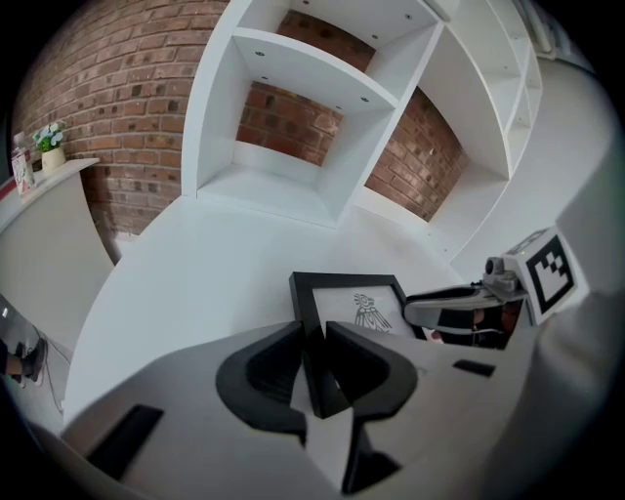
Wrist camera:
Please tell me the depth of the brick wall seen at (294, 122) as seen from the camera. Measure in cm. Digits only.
38.2
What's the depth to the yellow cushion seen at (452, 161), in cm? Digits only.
Not in this picture.
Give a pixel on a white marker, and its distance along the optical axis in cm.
Can't see any white marker.
